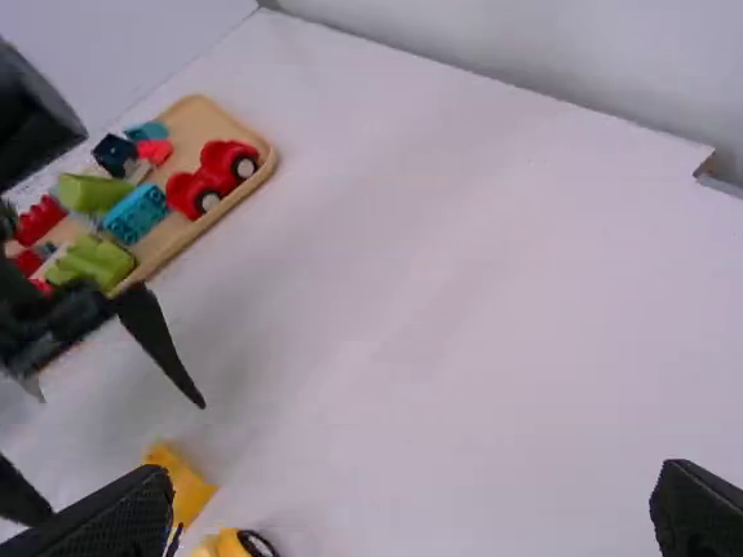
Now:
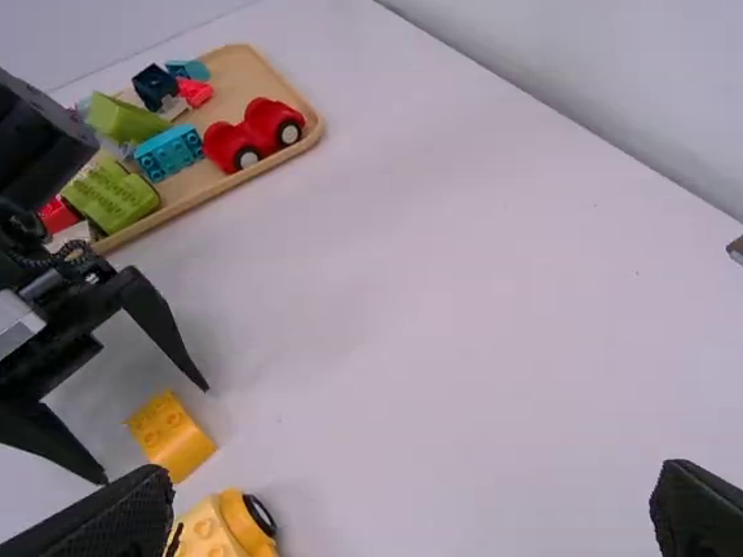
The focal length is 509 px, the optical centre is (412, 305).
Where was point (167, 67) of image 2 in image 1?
[125, 134]
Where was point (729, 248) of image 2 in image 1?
[696, 174]
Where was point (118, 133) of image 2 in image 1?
[85, 207]
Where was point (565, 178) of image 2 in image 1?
[518, 146]
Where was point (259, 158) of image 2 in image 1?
[219, 198]
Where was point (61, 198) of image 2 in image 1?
[44, 281]
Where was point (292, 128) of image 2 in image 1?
[247, 161]
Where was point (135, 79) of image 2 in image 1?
[94, 152]
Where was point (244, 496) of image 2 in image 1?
[240, 534]
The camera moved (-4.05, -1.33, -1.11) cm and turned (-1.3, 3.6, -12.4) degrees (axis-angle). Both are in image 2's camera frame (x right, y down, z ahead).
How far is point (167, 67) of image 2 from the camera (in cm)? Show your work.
Same point in image 1: (125, 134)
Lens distortion: small
With the camera's turn undone = (125, 134) rotated by (1.3, -3.6, 12.4) degrees = (126, 51)
Shift in x = 126 − 167 = -41 px
Pixels from centre = 126 − 412 = -286 px
Depth = (focal length × move right − pixels from centre × move ahead) ÷ shift = (509 × (-4.05) − (-286) × (-1.11)) ÷ (-41) = (-2061.45 − 317.46) ÷ (-41) = -2378.91 ÷ (-41) = 58.0 cm
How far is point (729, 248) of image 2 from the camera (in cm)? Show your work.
Same point in image 1: (696, 174)
Lens distortion: small
With the camera's turn undone = (696, 174) rotated by (1.3, -3.6, 12.4) degrees = (679, 225)
Shift in x = 679 − 729 = -50 px
Pixels from centre = 679 − 412 = 267 px
Depth = (focal length × move right − pixels from centre × move ahead) ÷ shift = (509 × (-4.05) − 267 × (-1.11)) ÷ (-50) = (-2061.45 − (-296.37)) ÷ (-50) = -1765.08 ÷ (-50) = 35.3 cm
